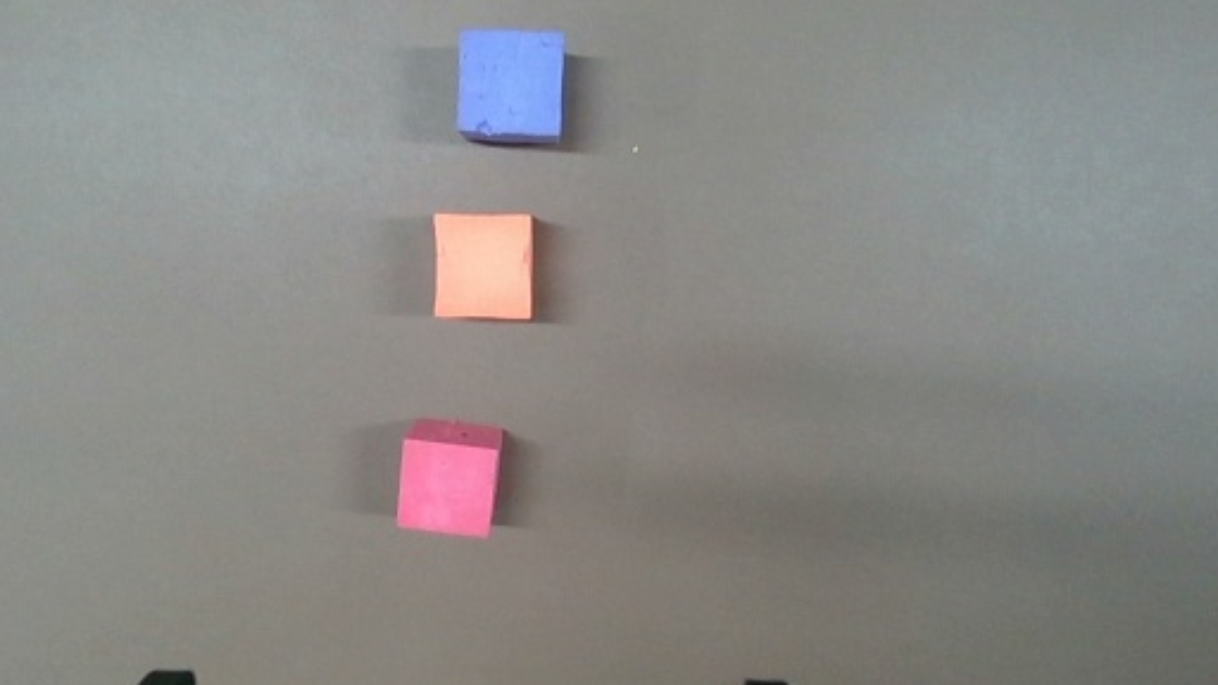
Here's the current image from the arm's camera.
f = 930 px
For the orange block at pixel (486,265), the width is 5.9 cm.
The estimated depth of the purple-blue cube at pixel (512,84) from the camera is 54.0 cm.
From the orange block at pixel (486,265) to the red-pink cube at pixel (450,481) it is 13.9 cm.
